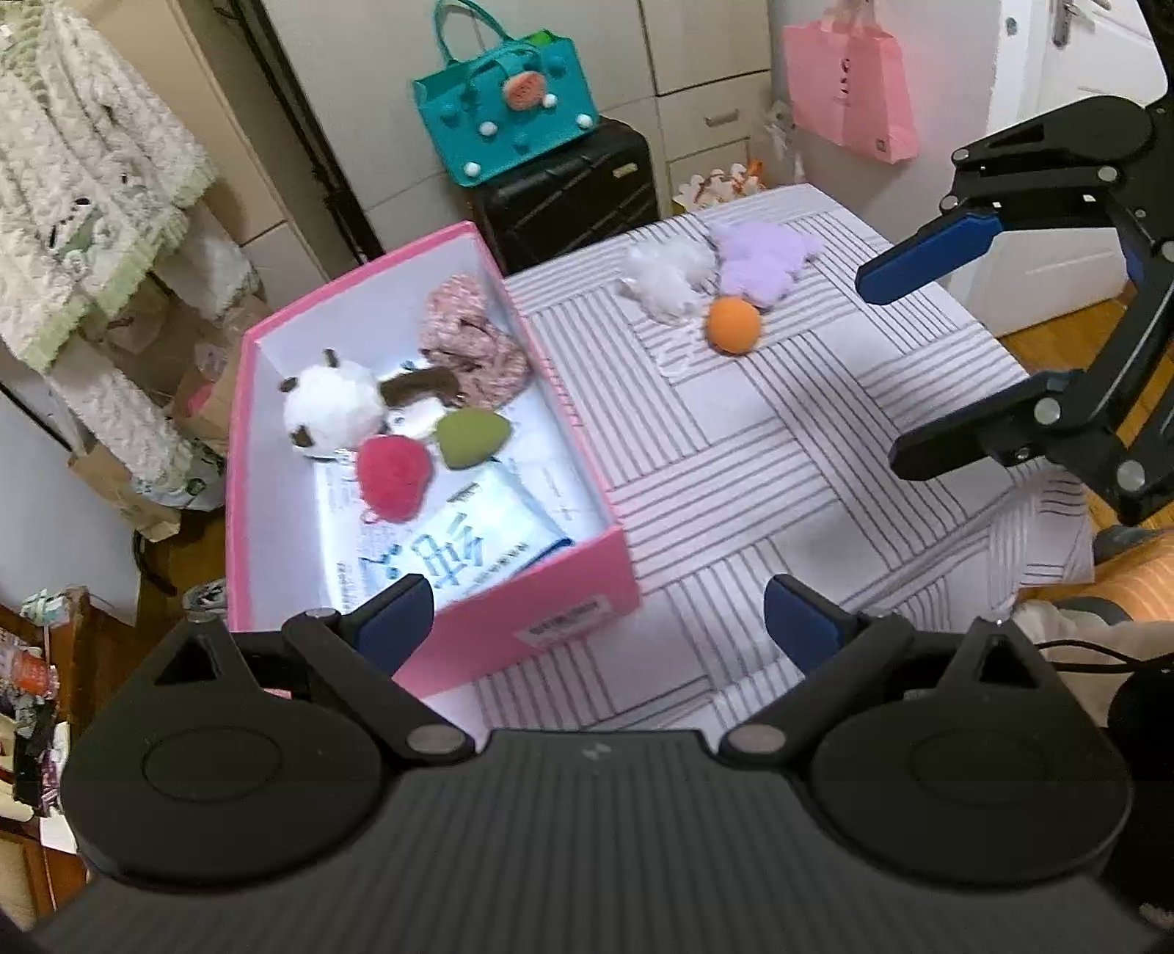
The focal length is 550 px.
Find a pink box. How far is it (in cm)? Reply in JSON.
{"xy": [558, 617], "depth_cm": 26.6}
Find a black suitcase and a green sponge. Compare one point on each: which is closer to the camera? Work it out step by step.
Black suitcase: pixel (573, 191), depth ≈ 93.3 cm
Green sponge: pixel (470, 437), depth ≈ 37.0 cm
Comparison: 37.0 < 93.3
Answer: green sponge
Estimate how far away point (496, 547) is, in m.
0.332
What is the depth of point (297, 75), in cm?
71.0
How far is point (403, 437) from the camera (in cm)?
37.3
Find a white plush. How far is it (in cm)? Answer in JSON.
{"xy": [331, 412], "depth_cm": 37.0}
